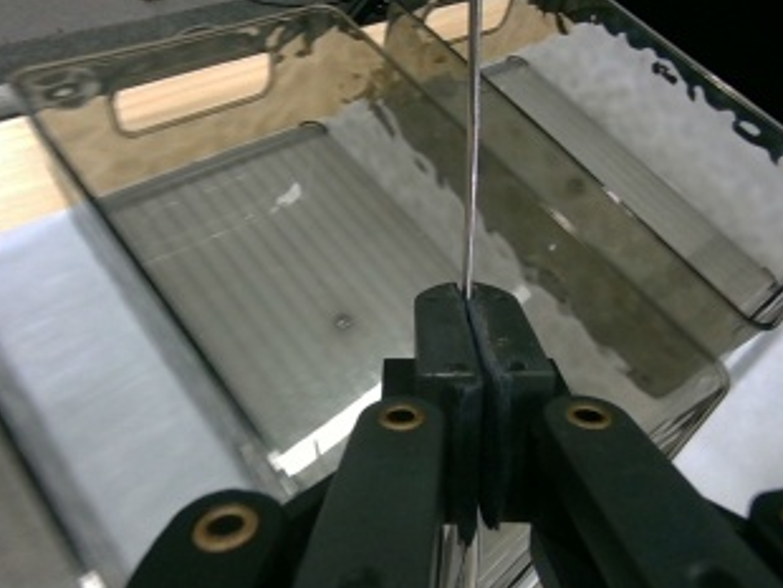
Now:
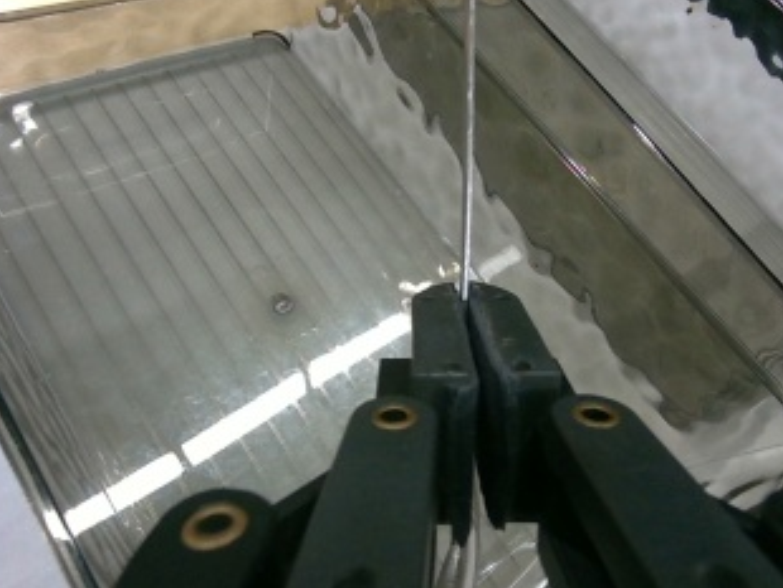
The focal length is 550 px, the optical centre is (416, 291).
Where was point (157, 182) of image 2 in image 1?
[243, 239]
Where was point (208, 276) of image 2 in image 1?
[286, 304]
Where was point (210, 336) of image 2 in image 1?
[293, 347]
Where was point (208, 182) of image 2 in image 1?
[279, 237]
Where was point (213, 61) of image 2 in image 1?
[272, 147]
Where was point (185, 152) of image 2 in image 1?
[260, 216]
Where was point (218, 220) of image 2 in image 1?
[289, 264]
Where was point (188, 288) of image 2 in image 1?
[273, 314]
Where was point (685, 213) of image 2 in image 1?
[631, 231]
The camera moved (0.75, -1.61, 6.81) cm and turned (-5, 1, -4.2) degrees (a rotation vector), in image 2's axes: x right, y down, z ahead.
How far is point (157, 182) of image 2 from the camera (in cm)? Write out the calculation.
Same point in image 1: (243, 239)
Lens distortion: small
With the camera's turn undone = (243, 239) rotated by (5, -1, 4.2) degrees = (236, 176)
Shift in x = 236 - 157 = 79 px
Pixels from centre = 236 - 416 = -180 px
Depth = (focal length * move right - pixels from centre * move ahead) / shift = (550 * 0.75 - (-180) * 6.81) / 79 = (412.5 - (-1225.8)) / 79 = 1638.3 / 79 = 20.7 cm
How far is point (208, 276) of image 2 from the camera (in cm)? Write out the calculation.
Same point in image 1: (286, 304)
Lens distortion: small
With the camera's turn undone = (286, 304) rotated by (5, -1, 4.2) degrees = (277, 246)
Shift in x = 277 - 208 = 69 px
Pixels from centre = 277 - 416 = -139 px
Depth = (focal length * move right - pixels from centre * move ahead) / shift = (550 * 0.75 - (-139) * 6.81) / 69 = (412.5 - (-946.59)) / 69 = 1359.09 / 69 = 19.7 cm
